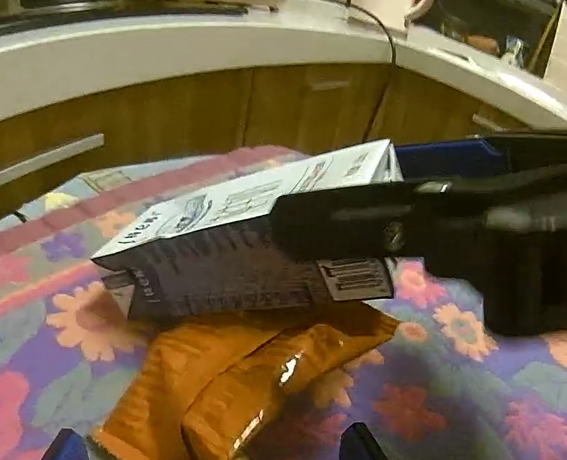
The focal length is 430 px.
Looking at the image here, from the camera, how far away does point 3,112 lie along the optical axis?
0.24 metres

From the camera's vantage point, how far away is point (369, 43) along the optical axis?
702mm

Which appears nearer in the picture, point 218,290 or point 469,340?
point 218,290

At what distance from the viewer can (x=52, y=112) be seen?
285mm

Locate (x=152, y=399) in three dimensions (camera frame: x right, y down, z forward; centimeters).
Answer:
(-4.6, 5.9, 13.8)

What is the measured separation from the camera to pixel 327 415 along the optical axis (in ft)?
0.57

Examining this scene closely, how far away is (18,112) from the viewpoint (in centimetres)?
25.1

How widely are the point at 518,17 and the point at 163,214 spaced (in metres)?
1.43

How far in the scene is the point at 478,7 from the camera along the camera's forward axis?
118.1 centimetres

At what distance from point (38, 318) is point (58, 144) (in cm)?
17.1

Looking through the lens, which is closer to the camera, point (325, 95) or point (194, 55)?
point (194, 55)

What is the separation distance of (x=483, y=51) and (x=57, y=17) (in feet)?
4.28

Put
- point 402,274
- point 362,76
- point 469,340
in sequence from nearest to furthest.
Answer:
point 469,340 → point 402,274 → point 362,76

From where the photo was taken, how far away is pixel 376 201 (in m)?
0.10

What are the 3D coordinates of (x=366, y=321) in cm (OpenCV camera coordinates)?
(2.9, 3.0, 14.1)

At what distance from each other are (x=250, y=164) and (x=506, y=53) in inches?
48.44

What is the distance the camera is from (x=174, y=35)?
34.8 cm

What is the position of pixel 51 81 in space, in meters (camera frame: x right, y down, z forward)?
(-0.158, -0.116, 0.264)

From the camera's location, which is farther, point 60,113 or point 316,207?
point 60,113

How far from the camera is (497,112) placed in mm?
752

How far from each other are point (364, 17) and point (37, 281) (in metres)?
1.02

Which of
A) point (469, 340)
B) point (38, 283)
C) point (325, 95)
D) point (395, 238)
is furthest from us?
point (325, 95)

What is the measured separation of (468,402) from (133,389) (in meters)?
0.17
